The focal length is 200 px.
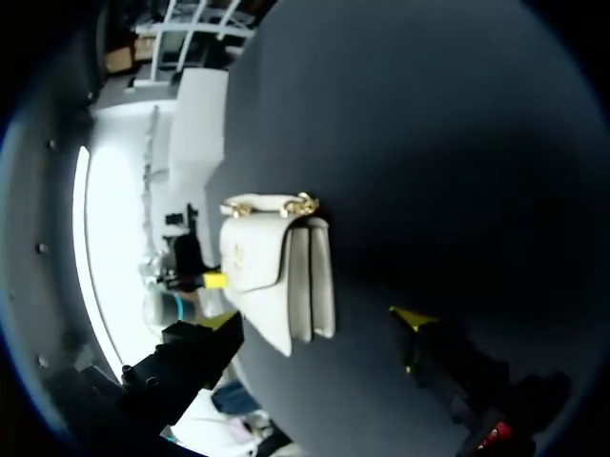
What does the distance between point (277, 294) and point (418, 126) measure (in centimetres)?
16.7

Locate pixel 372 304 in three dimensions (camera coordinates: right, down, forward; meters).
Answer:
(0.048, 0.057, 0.158)

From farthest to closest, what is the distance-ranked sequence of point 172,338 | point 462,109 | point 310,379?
point 310,379, point 462,109, point 172,338

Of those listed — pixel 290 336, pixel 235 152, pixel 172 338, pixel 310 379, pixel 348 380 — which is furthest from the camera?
pixel 235 152

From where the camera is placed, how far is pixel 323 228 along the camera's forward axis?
6.91 inches

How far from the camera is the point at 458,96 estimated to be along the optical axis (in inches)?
3.10

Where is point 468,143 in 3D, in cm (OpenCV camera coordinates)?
(9.1, -5.5, 8.4)

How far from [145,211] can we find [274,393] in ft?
6.399

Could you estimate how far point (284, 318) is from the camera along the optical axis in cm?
15.7

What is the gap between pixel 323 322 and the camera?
19.3 centimetres

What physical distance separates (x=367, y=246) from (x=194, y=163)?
1.570 ft

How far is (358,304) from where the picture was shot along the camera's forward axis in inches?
6.68

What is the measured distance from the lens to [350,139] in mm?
154

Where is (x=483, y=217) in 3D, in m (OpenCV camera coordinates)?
(0.097, -0.011, 0.086)

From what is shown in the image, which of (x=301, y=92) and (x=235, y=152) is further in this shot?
(x=235, y=152)

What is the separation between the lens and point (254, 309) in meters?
0.207

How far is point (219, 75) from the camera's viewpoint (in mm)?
402

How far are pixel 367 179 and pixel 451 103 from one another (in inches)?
3.45

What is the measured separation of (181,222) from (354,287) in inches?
83.27

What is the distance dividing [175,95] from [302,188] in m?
3.422

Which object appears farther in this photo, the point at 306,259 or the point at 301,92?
the point at 301,92

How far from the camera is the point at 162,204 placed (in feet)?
6.177

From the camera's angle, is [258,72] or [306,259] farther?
[258,72]
